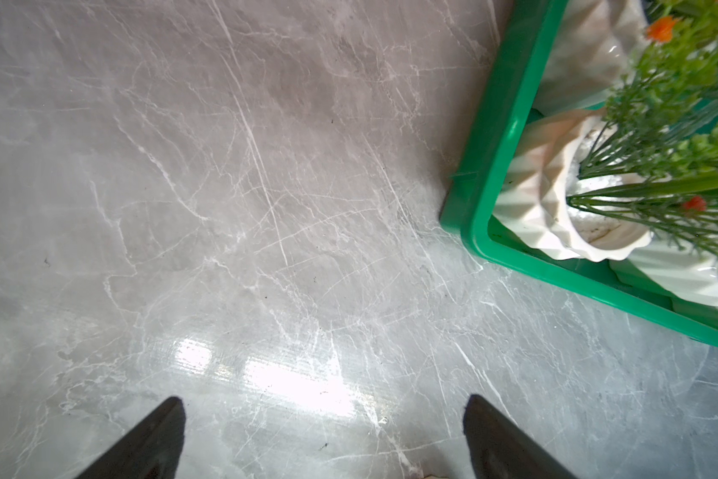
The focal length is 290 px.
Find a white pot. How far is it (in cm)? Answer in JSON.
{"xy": [531, 204], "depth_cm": 17.4}
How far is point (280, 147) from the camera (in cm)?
20.8
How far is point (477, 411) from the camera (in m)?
0.092
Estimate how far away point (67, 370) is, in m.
0.204
